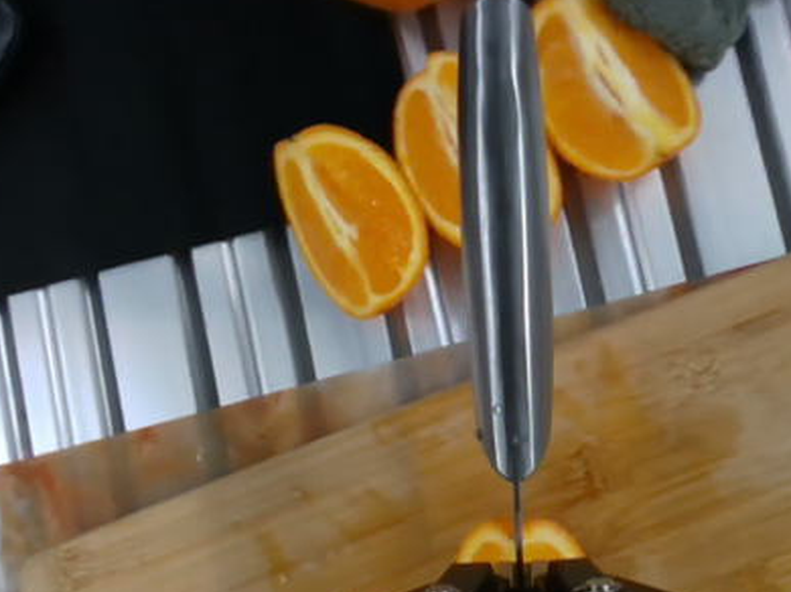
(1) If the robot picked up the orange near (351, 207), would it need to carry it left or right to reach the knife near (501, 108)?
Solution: Right.
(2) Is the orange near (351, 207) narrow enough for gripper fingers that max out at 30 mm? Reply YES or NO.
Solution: NO.
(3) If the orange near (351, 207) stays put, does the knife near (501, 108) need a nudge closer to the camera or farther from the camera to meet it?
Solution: Farther.
